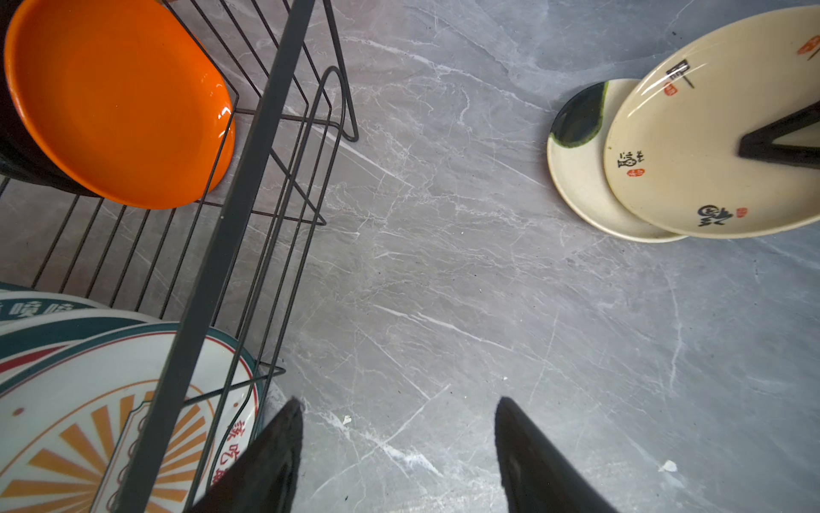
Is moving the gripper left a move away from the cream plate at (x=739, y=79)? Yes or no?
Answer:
Yes.
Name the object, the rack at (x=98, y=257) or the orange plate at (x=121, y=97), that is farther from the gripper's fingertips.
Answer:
rack
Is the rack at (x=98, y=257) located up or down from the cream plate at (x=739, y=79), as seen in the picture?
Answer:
down
